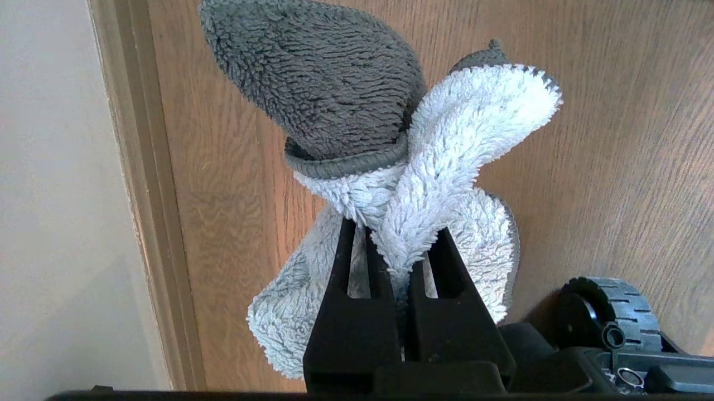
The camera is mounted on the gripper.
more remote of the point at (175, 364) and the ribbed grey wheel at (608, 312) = point at (175, 364)
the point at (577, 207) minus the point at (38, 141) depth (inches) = 7.0
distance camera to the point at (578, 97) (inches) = 17.3
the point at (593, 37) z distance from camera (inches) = 16.3
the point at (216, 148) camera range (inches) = 18.9
